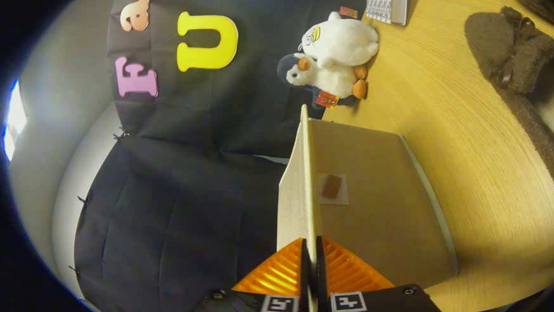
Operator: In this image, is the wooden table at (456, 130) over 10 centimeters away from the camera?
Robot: Yes.
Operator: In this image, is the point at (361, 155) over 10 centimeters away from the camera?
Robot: Yes.
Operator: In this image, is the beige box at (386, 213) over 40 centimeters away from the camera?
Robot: No.
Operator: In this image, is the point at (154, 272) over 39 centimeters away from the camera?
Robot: Yes.
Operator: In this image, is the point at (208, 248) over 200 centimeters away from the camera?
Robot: No.
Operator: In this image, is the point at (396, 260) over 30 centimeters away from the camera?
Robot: No.
